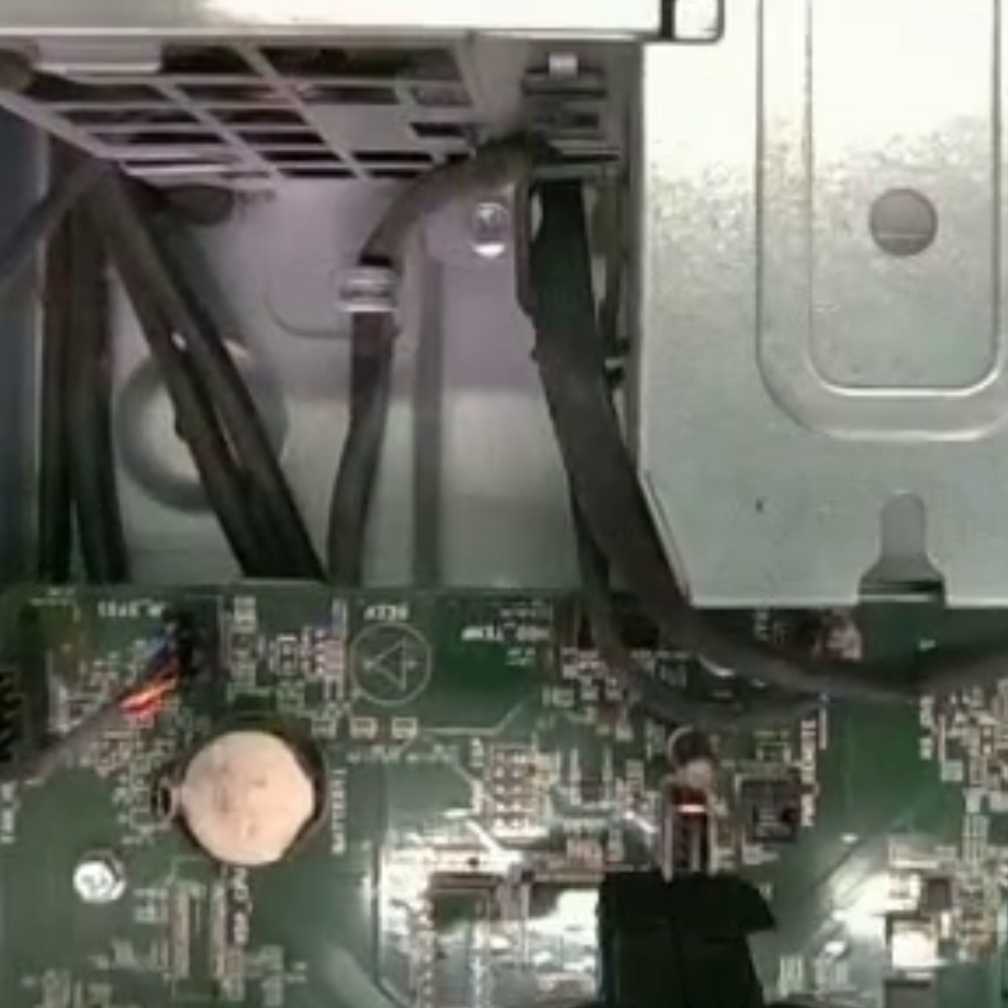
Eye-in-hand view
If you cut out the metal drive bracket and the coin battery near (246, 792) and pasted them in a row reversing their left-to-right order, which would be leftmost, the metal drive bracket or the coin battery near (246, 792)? the metal drive bracket
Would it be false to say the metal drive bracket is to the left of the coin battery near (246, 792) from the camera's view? yes
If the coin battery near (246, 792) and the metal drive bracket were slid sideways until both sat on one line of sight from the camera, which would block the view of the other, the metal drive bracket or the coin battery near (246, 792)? the metal drive bracket
